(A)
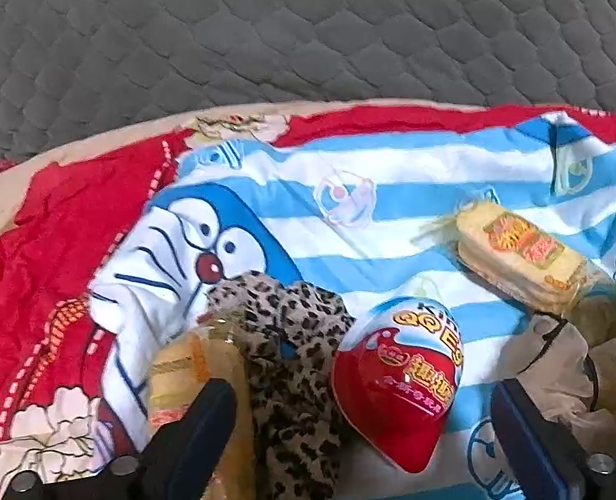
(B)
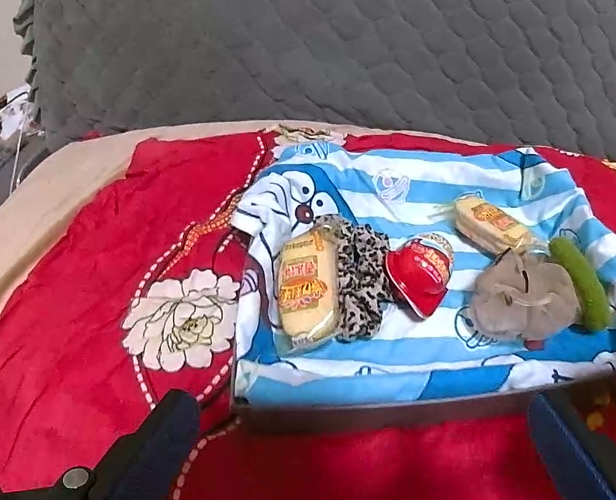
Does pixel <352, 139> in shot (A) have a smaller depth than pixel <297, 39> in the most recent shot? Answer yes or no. yes
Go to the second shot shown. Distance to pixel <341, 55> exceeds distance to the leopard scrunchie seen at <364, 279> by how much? 9.7 inches
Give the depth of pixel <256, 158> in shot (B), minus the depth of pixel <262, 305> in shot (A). 10.0 inches
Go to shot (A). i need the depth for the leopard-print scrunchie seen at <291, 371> 6.1 inches
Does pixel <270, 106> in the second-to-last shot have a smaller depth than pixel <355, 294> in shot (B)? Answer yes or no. no
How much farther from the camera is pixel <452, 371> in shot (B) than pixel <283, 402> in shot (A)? 1.9 inches
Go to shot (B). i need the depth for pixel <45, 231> 14.4 inches
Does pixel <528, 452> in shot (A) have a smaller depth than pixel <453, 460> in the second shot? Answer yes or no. yes
